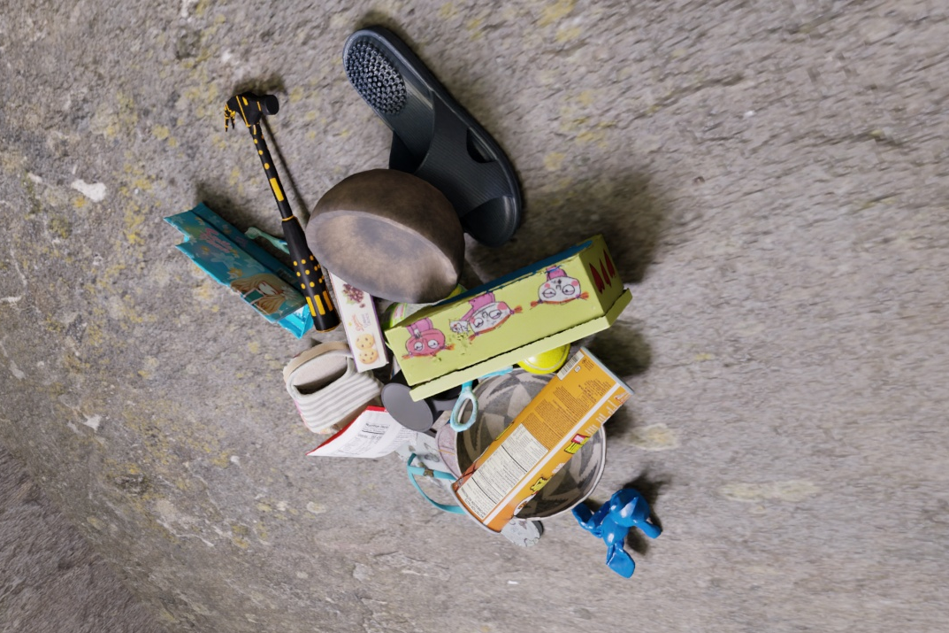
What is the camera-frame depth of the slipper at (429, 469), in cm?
117.1
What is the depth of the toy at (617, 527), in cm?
100.5
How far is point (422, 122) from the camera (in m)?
0.78
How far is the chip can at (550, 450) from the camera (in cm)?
88.7
